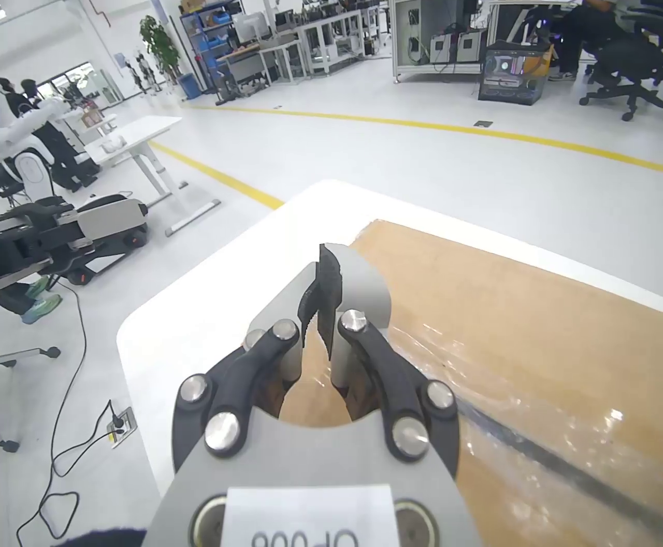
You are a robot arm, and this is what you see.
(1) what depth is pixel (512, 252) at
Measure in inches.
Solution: Roughly 14.4 in.
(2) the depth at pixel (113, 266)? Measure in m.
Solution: 1.688 m or so.
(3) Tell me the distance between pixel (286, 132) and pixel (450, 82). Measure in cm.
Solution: approx 191.0 cm
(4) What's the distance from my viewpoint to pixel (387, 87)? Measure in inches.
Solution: Somewhere near 114.5 in.
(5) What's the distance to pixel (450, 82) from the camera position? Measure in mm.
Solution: About 2595 mm.
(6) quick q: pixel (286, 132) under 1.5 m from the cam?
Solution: no
